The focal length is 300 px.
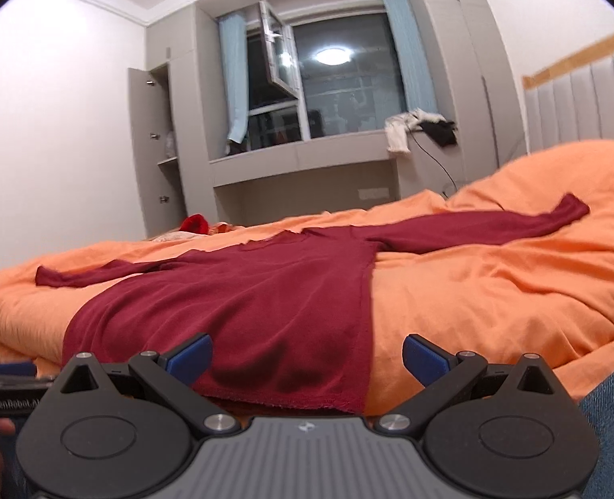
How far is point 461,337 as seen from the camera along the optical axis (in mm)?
200

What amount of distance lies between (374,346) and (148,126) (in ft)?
9.26

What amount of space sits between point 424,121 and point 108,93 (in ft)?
8.10

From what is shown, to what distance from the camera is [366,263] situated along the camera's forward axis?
15.10 inches

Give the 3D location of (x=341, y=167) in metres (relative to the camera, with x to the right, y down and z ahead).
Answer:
(0.304, -0.733, 2.573)

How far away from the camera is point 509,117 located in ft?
5.32

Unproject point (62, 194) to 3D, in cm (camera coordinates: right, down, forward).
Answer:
(-166.3, -40.6, 148.4)

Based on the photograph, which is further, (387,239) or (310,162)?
(310,162)

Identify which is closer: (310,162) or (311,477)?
(311,477)

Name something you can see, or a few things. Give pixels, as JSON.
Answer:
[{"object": "window sill", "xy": [304, 157]}]

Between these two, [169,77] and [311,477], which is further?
[169,77]

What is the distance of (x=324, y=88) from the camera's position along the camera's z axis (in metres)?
2.70

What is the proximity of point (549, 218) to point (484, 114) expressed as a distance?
1859mm

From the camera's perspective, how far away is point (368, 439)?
52mm

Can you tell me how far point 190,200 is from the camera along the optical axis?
236.6 centimetres

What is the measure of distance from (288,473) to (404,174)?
207.4cm

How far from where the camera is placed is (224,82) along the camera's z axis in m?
2.51

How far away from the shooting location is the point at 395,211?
75.5 centimetres
